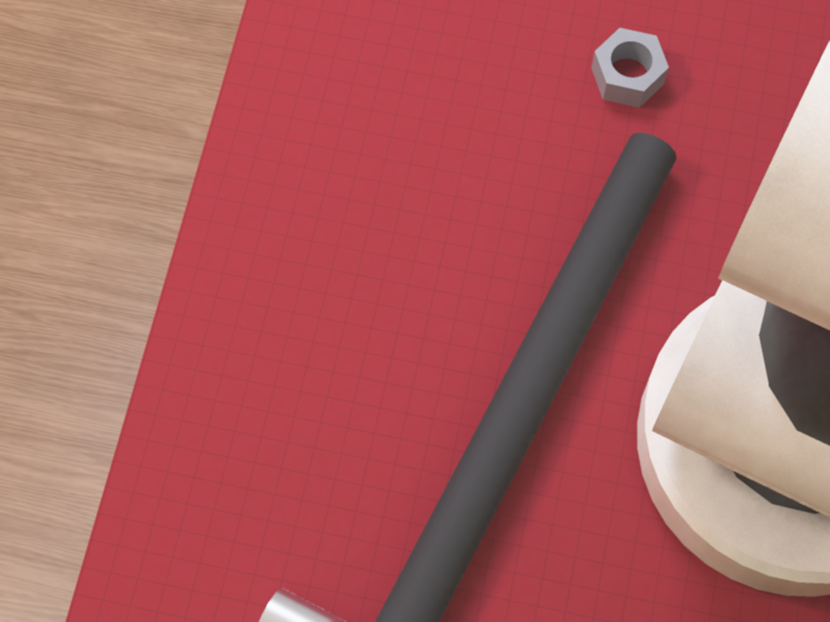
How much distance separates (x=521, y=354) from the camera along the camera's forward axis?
0.763 meters

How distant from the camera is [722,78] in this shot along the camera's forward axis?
84.0 centimetres

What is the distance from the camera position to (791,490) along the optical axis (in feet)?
2.171

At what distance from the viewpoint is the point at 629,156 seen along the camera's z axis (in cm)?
79.8

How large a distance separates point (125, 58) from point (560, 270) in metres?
0.963

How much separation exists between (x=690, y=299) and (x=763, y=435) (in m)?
0.161

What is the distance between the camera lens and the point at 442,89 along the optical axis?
83.7 cm

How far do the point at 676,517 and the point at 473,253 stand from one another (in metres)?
0.162

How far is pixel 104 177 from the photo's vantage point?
63.06 inches

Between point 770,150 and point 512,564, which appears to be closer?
point 512,564

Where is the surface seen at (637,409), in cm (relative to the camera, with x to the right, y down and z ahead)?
(10.3, 4.6, 77.6)

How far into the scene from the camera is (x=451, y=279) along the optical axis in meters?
0.800

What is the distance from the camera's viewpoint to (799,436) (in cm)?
63.9

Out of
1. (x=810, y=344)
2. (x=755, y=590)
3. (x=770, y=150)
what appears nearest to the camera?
(x=810, y=344)

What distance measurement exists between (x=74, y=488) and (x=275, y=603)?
811 mm

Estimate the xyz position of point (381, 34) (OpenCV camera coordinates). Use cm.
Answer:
(-1.7, -14.0, 84.9)

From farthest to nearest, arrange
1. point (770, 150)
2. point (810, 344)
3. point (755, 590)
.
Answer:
point (770, 150)
point (755, 590)
point (810, 344)

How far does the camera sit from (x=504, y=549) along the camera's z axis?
2.466ft

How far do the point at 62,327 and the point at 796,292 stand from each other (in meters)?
1.140

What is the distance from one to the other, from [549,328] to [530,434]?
0.050 metres

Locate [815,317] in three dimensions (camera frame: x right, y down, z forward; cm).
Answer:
(12.1, 0.2, 50.8)

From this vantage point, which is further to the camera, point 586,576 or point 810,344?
point 586,576

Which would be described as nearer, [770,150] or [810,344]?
[810,344]
